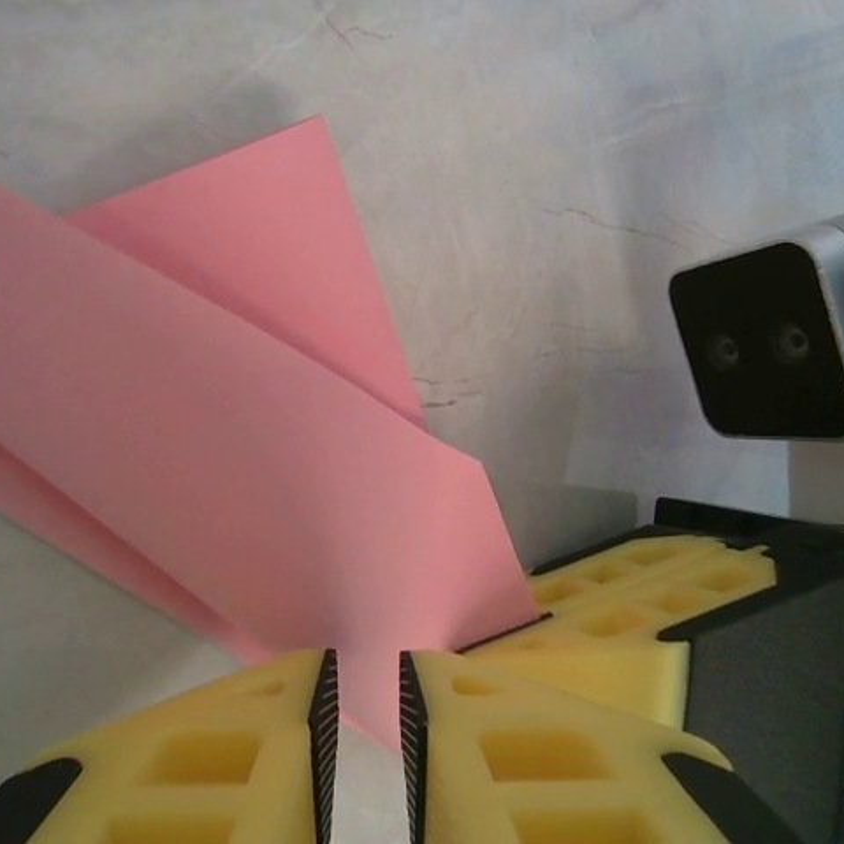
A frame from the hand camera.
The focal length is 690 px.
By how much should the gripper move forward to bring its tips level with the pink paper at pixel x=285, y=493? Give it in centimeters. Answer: 1.8
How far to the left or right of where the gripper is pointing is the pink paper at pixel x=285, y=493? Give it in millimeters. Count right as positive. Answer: -12
